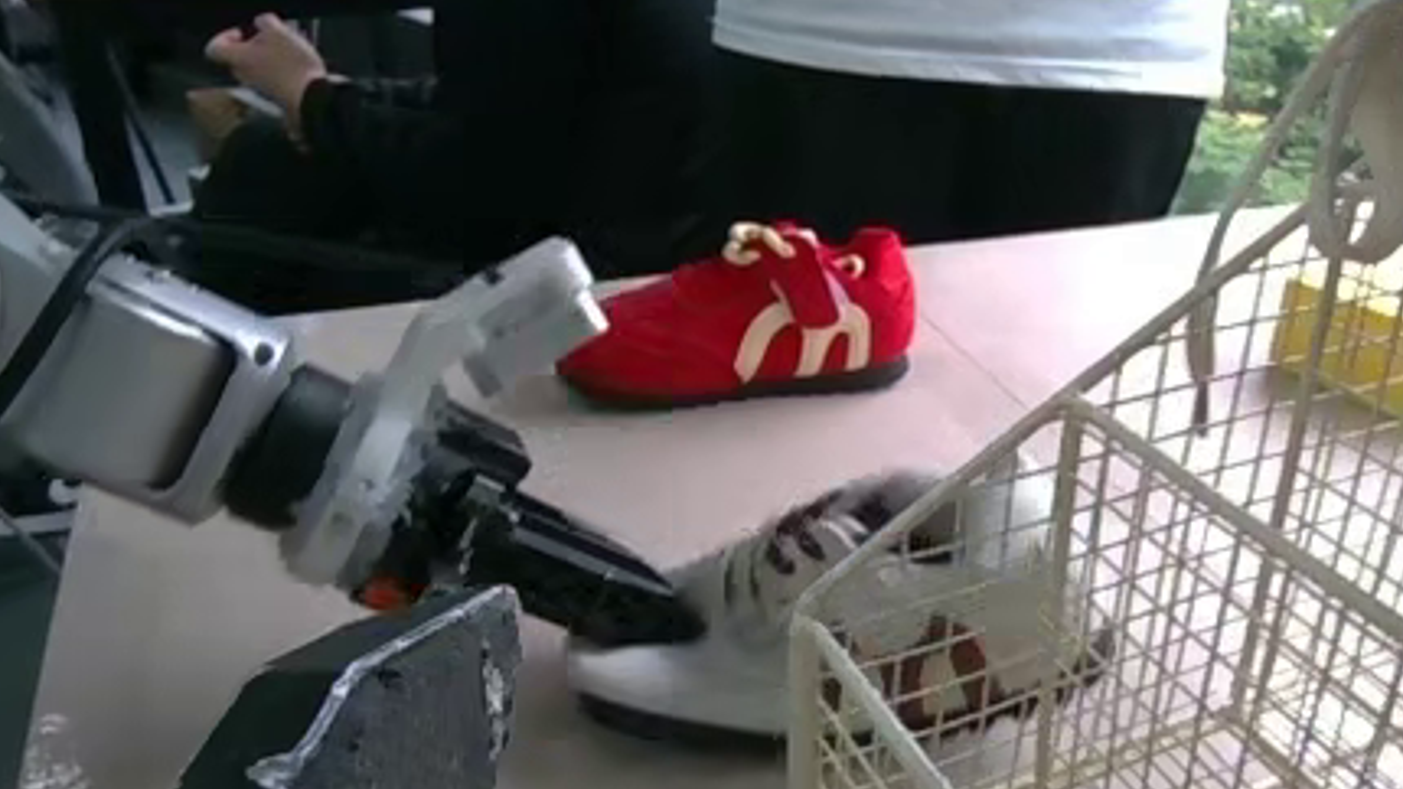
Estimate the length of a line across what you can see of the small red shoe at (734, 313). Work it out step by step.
Physical size ≈ 6.9 cm
Edges: (728, 240), (742, 396)
Size in pixels = √((742 - 728)² + (396 - 240)²) = 157 px
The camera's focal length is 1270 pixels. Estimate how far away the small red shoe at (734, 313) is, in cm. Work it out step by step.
Distance from the camera = focal length × physical size / size in pixels = 1270 × 6.9 / 157 = 55.8 cm
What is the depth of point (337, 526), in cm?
33.8
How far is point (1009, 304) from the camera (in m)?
0.71
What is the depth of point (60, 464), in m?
0.33
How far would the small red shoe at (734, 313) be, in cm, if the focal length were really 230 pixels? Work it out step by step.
Distance from the camera = focal length × physical size / size in pixels = 230 × 6.9 / 157 = 10.1 cm
